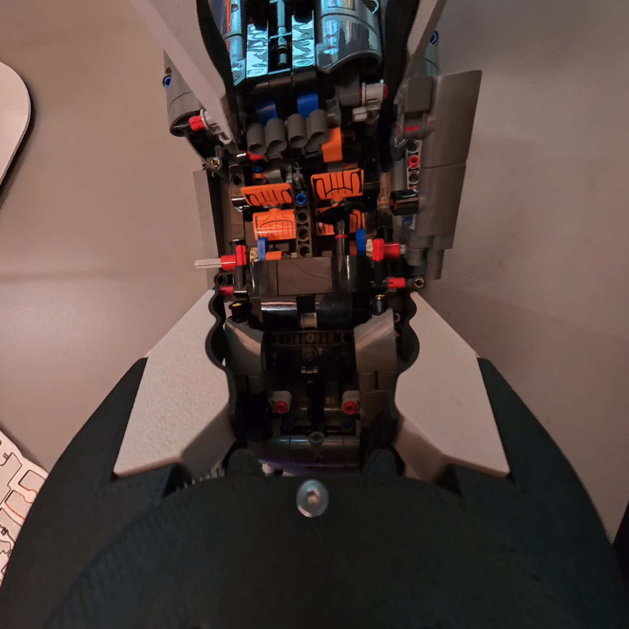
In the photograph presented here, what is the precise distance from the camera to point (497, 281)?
0.475ft

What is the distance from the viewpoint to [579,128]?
13.8 cm

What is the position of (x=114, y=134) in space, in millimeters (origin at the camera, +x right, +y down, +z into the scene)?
(-125, -113, 166)

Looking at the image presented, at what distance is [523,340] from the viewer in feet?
0.473

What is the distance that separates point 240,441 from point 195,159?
0.531 ft

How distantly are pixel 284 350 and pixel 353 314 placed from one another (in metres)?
0.036

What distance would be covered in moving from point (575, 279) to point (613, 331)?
0.033 m

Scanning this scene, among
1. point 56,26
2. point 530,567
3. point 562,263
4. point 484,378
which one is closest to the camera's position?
point 530,567

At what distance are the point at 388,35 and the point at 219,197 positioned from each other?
3.92 inches

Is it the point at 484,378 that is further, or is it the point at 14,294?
the point at 14,294

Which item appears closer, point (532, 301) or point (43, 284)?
point (532, 301)

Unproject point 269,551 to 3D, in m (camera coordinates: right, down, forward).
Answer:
(-0.007, 0.038, 0.043)

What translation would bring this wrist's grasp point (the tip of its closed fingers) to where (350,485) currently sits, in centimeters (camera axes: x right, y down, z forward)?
(0.7, 4.8, -10.1)

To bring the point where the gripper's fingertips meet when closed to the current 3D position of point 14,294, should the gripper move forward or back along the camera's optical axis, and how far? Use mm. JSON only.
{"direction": "forward", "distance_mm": 25}

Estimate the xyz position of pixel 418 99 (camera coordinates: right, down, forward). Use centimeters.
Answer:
(3.2, -6.6, 8.0)

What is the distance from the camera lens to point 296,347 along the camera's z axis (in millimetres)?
123

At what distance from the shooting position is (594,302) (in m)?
0.140

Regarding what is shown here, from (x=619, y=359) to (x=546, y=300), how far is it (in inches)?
1.86

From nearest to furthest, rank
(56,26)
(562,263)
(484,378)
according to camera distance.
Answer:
1. (484,378)
2. (562,263)
3. (56,26)

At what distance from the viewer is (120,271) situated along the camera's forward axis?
0.168 metres

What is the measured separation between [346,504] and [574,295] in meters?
0.168

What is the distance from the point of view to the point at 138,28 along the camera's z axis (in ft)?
0.531

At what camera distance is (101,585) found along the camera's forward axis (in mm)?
40

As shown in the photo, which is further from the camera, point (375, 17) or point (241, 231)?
point (241, 231)

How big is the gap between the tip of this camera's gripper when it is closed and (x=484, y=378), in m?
0.095

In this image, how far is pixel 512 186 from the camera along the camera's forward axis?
142mm

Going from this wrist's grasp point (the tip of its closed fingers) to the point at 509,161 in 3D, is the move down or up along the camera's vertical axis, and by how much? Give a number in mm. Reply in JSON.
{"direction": "up", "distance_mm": 67}
